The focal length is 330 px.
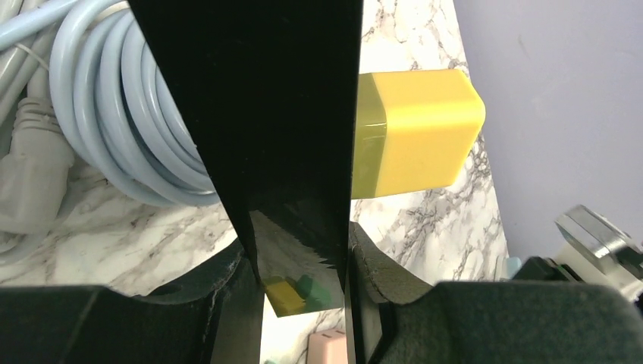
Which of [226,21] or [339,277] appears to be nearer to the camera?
[226,21]

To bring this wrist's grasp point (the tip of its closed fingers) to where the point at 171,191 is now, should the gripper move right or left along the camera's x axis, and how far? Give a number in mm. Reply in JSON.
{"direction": "left", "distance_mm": 67}

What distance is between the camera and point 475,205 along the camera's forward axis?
1.863 feet

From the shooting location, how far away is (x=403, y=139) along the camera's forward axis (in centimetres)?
9.9

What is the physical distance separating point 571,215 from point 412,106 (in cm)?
23.8

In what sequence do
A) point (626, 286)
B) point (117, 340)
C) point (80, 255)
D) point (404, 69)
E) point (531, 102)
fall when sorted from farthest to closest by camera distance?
point (531, 102) → point (404, 69) → point (626, 286) → point (80, 255) → point (117, 340)

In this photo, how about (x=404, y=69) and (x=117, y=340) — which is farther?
(x=404, y=69)

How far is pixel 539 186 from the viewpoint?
62.5cm

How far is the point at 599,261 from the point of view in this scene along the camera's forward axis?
9.53 inches

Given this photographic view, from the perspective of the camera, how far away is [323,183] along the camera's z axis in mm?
76

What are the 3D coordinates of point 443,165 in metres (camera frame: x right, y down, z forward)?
(0.041, -0.007, 0.113)

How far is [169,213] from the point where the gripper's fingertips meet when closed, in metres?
0.11

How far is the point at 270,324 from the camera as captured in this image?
26.1cm

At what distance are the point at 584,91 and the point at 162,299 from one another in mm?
653

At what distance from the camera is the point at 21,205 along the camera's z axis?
0.13m

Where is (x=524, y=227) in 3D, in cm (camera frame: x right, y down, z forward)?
(42.2, 8.9, 68.9)

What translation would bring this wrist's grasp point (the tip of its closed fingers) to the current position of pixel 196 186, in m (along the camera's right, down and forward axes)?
(-0.057, -0.018, 0.015)

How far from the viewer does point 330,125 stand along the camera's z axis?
2.47 inches

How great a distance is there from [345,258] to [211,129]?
0.06 meters

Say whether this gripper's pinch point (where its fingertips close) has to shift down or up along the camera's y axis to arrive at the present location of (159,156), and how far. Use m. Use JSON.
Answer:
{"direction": "up", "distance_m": 0.032}

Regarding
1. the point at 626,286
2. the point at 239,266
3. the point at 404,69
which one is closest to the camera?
the point at 239,266

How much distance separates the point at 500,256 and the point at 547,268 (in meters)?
0.41

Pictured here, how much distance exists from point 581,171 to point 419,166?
0.62m

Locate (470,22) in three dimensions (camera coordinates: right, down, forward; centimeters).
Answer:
(24.7, -27.7, 55.2)

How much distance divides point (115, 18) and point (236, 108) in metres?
0.12

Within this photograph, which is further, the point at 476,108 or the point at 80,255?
the point at 80,255

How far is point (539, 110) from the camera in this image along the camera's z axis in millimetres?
561
